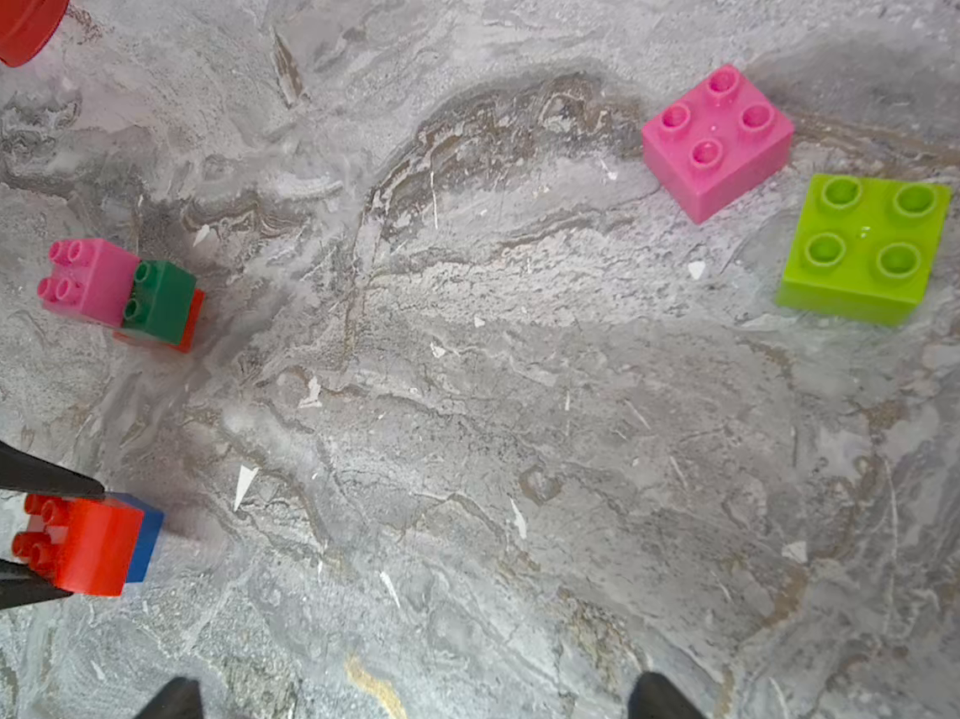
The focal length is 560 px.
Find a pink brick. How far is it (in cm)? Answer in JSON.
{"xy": [718, 139], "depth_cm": 17.5}
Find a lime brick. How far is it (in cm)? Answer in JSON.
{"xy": [865, 248], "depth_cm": 15.6}
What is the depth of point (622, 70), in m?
0.22
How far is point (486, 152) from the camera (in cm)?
24.0
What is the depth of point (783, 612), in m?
0.16
